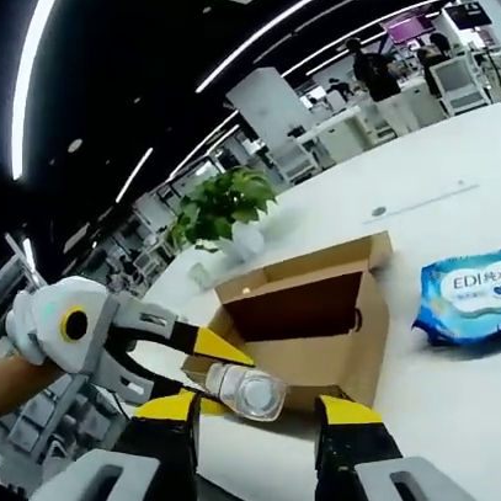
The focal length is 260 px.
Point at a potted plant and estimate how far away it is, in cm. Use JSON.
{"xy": [217, 214], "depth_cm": 74.4}
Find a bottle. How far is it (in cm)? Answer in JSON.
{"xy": [250, 390], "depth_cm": 13.4}
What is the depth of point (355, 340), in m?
0.235
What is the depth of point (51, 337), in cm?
13.8
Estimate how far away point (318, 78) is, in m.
4.814
